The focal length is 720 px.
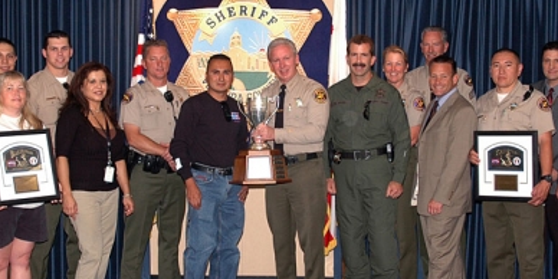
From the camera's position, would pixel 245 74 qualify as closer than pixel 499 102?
No

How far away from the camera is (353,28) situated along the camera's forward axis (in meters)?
5.77

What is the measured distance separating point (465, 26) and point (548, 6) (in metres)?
0.67

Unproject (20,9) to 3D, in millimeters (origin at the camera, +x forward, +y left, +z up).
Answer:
(5730, 2094, 1055)

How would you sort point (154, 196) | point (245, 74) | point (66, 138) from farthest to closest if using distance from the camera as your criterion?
point (245, 74) → point (154, 196) → point (66, 138)

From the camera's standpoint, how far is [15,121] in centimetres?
410

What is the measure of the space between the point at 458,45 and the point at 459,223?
176 centimetres

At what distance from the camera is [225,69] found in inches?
175

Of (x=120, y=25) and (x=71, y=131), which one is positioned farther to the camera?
(x=120, y=25)

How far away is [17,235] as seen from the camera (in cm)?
414

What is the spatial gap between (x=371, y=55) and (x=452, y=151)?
0.84m

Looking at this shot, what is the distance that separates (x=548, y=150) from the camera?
4.41 metres

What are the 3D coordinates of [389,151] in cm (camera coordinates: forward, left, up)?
(474, -72, -8)

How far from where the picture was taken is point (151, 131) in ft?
16.0

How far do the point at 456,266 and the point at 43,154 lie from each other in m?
2.79

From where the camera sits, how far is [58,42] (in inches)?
190

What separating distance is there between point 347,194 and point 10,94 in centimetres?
221

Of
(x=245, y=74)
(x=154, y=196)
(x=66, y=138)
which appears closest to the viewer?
(x=66, y=138)

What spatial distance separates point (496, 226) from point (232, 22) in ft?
8.66

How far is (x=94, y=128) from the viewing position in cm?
425

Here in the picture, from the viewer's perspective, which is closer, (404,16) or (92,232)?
(92,232)

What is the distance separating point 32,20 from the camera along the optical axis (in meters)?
5.73

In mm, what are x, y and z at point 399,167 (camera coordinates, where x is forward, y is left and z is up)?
(4683, -779, -183)
